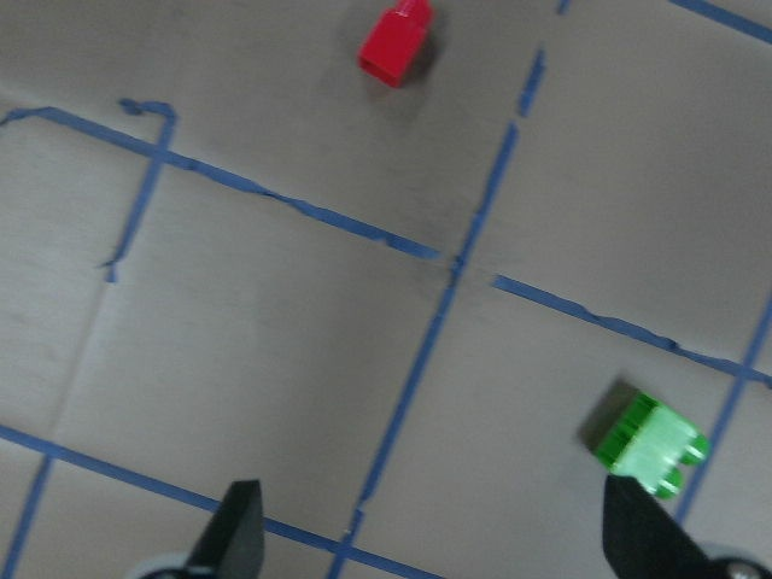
fingertip-to-red block displacement (centimetres; use signs: + is right and up and forward): [-1.1, 20.0, 23.8]
